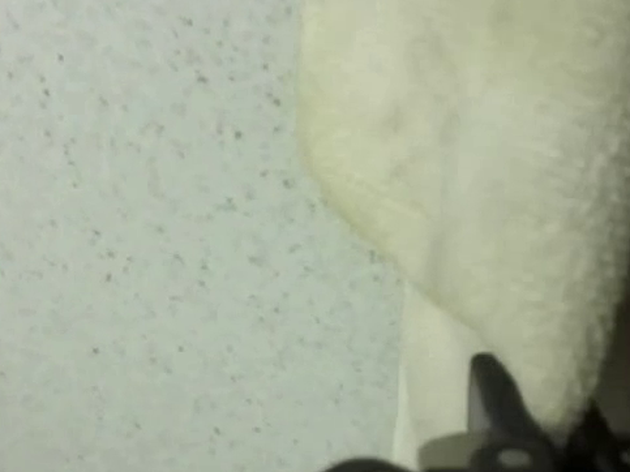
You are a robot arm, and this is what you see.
How far apart, point to point, are the surface at (x=22, y=457) and the surface at (x=455, y=464)? ~31.1 cm.
how far away is the surface at (x=37, y=370) from the surface at (x=168, y=275) ~9.2 cm.
Distance, the surface at (x=611, y=72) to the surface at (x=108, y=312)? ~22.7 cm.
Depth estimate for the surface at (x=455, y=464), please. ~13.4 cm.
I want to know how far the surface at (x=15, y=97) is from the camera. ~29.6 cm.
